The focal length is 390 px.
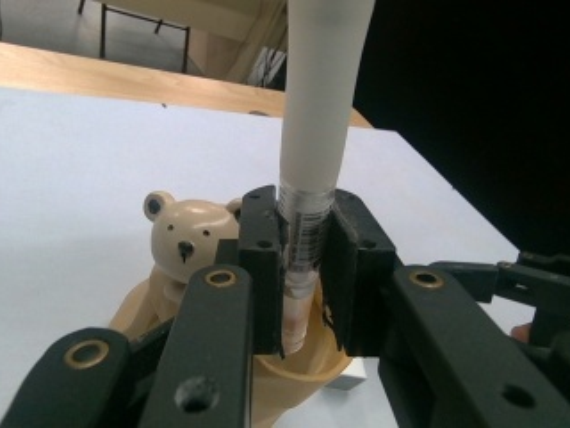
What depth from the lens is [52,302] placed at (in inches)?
6.78

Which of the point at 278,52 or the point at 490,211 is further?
the point at 278,52

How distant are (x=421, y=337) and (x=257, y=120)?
1.213 feet

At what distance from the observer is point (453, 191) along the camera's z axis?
545 millimetres

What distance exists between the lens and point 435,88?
1.160 meters

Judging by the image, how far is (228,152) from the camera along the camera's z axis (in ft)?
1.111

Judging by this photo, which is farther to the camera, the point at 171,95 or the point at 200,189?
the point at 171,95

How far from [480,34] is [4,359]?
1249mm

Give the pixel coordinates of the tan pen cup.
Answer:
[309,366]

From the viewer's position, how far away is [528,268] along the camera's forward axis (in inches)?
9.22

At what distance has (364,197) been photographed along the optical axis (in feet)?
1.329

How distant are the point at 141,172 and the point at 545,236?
105.4cm

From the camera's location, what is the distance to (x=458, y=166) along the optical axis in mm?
1128

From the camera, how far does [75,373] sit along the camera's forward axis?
0.168 ft

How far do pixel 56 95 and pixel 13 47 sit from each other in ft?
0.336

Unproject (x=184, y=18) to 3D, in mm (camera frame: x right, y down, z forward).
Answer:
(-407, -788, 1531)

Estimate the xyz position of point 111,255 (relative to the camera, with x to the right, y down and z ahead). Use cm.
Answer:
(-9.5, 2.3, 20.6)
